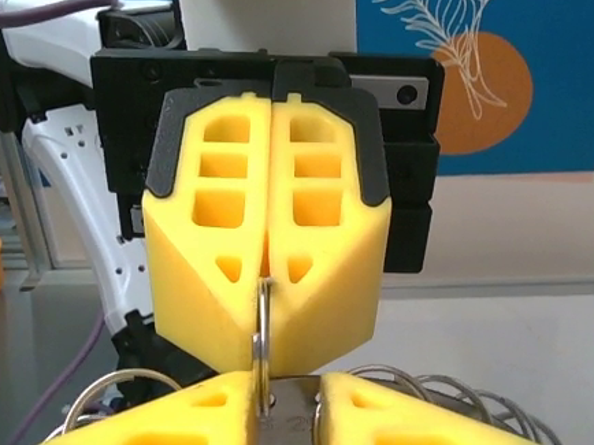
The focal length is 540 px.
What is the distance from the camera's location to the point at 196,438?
0.233ft

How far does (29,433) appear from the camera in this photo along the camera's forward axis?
52.1 centimetres

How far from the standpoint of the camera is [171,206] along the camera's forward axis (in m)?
0.104

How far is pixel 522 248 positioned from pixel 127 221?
28.96 inches

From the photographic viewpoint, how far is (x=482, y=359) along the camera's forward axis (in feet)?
1.985

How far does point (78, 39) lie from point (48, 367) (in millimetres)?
415

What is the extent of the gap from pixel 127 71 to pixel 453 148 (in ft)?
2.085

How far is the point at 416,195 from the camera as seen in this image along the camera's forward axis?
165 mm

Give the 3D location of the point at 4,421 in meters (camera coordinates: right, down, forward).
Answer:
(-0.293, 0.199, 0.534)

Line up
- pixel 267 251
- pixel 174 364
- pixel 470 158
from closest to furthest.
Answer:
pixel 267 251 → pixel 174 364 → pixel 470 158

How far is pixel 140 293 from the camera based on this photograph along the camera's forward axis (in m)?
0.434

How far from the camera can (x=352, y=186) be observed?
0.363 ft

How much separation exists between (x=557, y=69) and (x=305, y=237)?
0.686m

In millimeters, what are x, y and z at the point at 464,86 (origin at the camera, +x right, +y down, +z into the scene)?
(215, -174, 689)

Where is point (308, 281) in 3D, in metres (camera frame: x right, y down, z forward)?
(0.002, 0.010, 0.095)

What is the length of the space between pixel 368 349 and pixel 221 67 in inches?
20.67

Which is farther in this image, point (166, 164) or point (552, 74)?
point (552, 74)

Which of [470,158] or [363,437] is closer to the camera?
[363,437]

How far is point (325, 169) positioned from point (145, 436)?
6.6 centimetres

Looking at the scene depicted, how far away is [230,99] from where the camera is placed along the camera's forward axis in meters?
0.129

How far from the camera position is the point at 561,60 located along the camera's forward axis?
2.193 feet

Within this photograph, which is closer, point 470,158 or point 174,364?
point 174,364

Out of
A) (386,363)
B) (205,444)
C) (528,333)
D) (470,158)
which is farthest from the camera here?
(470,158)
